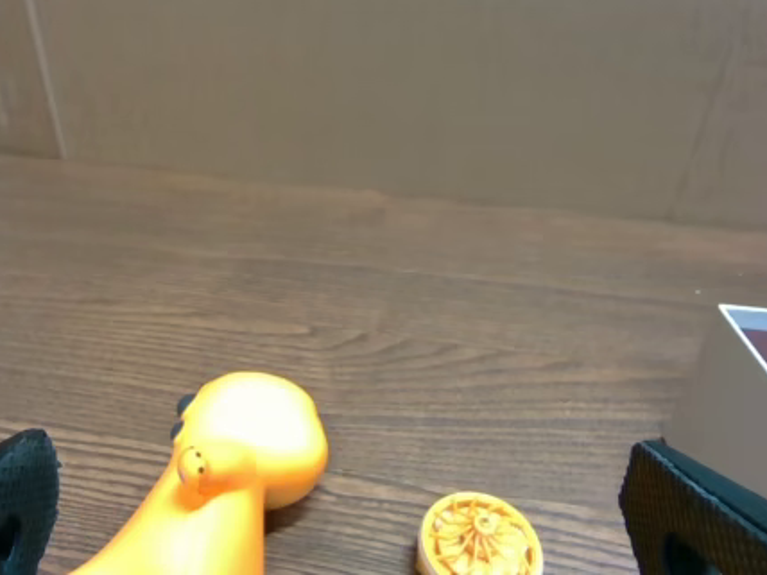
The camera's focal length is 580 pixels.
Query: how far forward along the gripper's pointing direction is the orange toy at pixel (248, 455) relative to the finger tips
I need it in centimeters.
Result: 10.2 centimeters ahead.
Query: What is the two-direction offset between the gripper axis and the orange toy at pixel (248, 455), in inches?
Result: It's 1.5 inches left and 4.0 inches down in the gripper's frame.
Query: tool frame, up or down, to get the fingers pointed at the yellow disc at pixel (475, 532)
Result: You'd move down.
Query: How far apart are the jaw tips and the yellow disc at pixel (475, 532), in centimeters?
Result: Estimated at 18.4 centimeters.
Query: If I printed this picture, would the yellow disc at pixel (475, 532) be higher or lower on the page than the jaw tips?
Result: In the picture, the yellow disc at pixel (475, 532) appears lower than the jaw tips.
